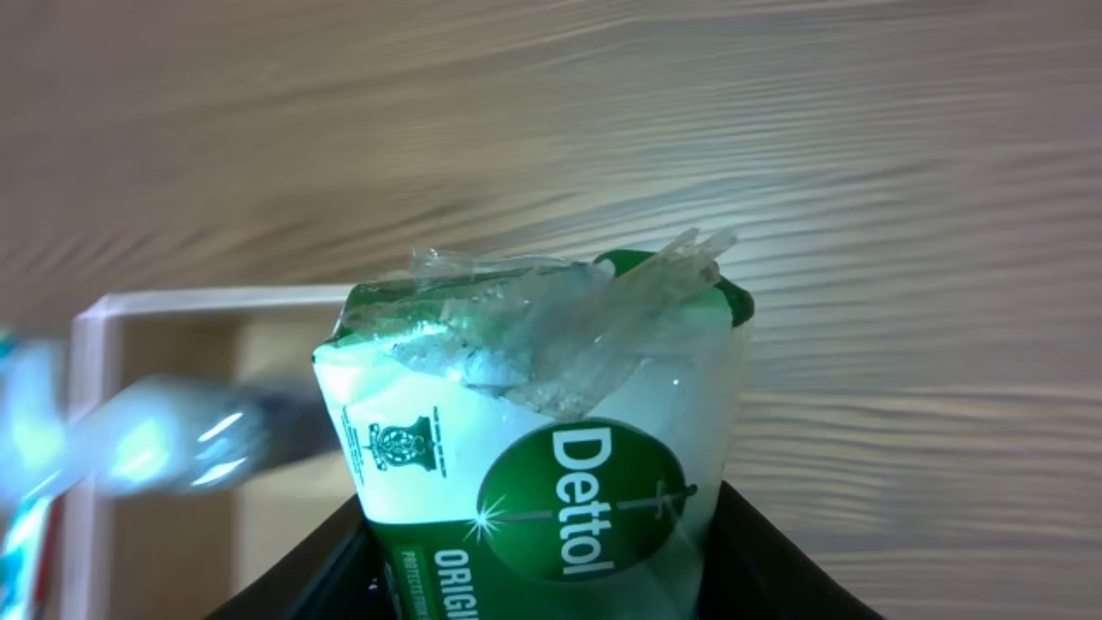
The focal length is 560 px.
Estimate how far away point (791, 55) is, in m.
0.312
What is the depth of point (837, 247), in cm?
29.9
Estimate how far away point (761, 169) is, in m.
0.310
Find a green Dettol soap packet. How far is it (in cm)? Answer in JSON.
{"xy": [538, 505], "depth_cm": 6.9}
